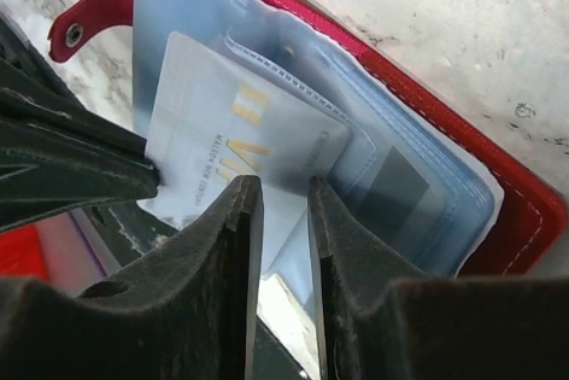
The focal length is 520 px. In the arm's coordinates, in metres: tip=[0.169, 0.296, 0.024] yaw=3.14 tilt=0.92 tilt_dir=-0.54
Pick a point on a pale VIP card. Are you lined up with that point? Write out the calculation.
Pale VIP card: pixel (234, 127)
Where the gripper would land if lowered vertically: (296, 182)
Offset right in the image ≈ -0.018 m
Offset up in the image ≈ 0.014 m
Image right, in the arm's axes = (cos(yaw), sin(yaw)) = (cos(3.14), sin(3.14)) = (-1.000, 0.002)
Image up, in the arm's axes = (-sin(yaw), cos(yaw)) = (-0.002, -1.000)
Move = offset right × image right + offset up × image up = -0.018 × (-1.000, 0.002) + 0.014 × (-0.002, -1.000) = (0.018, -0.014) m
Target = tip + move = (0.169, 0.296) + (0.018, -0.014) = (0.187, 0.282) m
Length of the move = √(0.018² + (-0.014)²) = 0.023 m
Lined up (within 0.02 m)? 0.023 ≥ 0.02, so no
